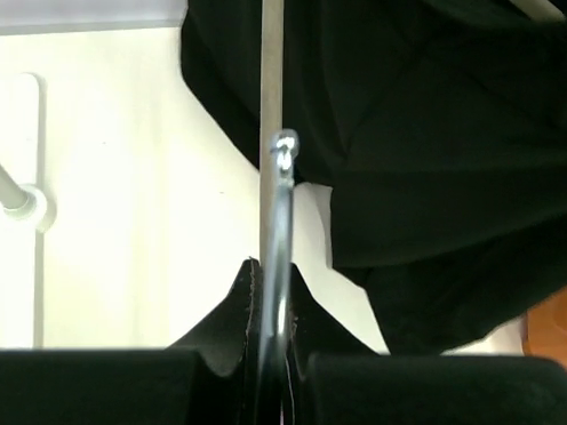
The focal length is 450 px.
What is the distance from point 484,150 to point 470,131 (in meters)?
0.016

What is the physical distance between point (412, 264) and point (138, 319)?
0.983ft

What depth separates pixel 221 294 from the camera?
19.95 inches

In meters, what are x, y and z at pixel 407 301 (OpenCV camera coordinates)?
(0.135, 0.096, 0.484)

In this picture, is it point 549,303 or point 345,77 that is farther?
point 549,303

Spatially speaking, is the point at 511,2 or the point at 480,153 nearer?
the point at 511,2

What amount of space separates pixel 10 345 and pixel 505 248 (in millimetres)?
472

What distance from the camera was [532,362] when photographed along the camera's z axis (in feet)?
0.113

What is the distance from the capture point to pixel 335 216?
1.695 feet

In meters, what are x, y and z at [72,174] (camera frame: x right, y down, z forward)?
(-0.256, -0.047, 0.538)

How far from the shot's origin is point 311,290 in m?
0.523

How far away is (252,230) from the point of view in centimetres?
54.1

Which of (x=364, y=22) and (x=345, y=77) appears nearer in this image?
(x=364, y=22)

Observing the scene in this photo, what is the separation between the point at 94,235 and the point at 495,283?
42.3 cm

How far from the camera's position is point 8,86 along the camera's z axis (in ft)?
1.870

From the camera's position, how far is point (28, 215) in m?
0.486

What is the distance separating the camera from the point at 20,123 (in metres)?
0.539
